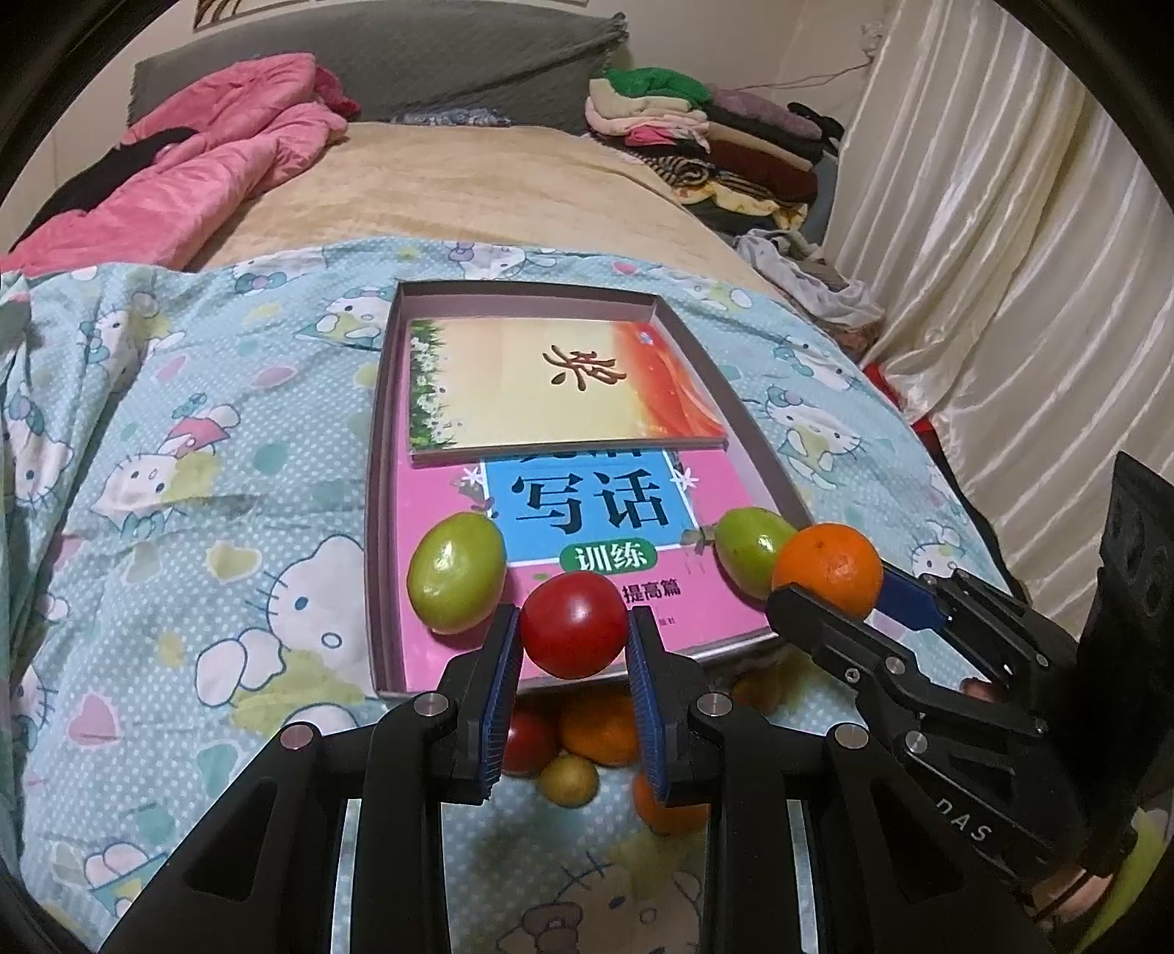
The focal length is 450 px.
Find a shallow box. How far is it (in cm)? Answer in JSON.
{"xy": [381, 514], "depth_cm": 20.1}
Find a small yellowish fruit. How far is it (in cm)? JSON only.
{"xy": [569, 778], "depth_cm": 15.4}
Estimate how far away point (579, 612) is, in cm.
10.7
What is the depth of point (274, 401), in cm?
23.1
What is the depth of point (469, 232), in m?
0.45
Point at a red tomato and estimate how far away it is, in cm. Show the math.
Pixel: (574, 624)
Opposite edges: (519, 629), (627, 621)
Size in the image = √((627 − 519)² + (629 − 621)²) = 108 px
Physical size ≈ 2.7 cm
Distance from the camera = focal length × physical size ÷ size in the image = 450 × 2.7 ÷ 108 = 11.2 cm
